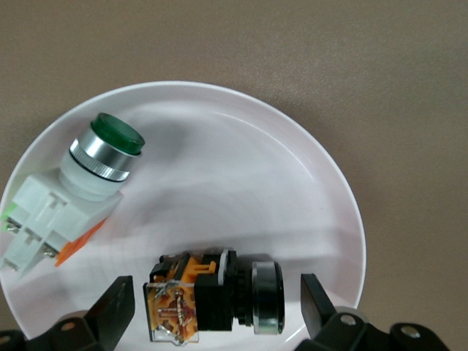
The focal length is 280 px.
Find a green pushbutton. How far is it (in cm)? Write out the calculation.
Pixel: (110, 128)
Endpoints: (95, 119), (141, 148)
Size in pixels = √((141 − 95)² + (148 − 119)²) = 54 px
True size ≈ 2.2 cm
Distance from the camera = focal length × true size ÷ size in pixels = 280 × 2.2 ÷ 54 = 11.4 cm
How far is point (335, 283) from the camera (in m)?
0.15
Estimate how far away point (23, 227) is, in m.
0.12
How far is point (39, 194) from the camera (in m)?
0.12
